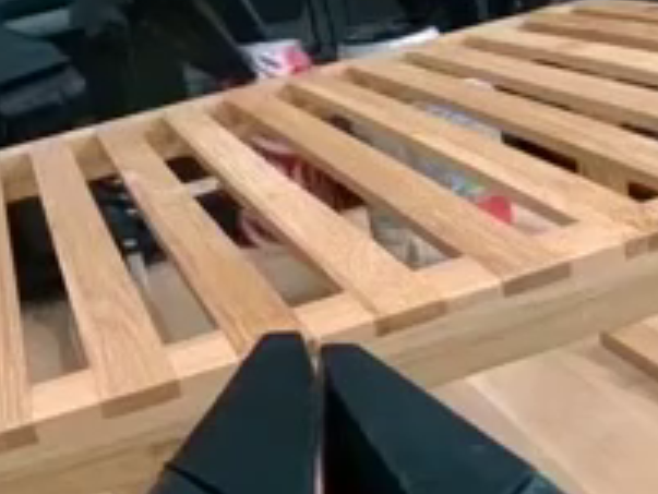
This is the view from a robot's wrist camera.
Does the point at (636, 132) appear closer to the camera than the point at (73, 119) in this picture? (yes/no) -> yes
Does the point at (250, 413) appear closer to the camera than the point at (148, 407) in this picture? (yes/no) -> yes
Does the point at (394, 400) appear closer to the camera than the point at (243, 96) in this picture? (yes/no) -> yes
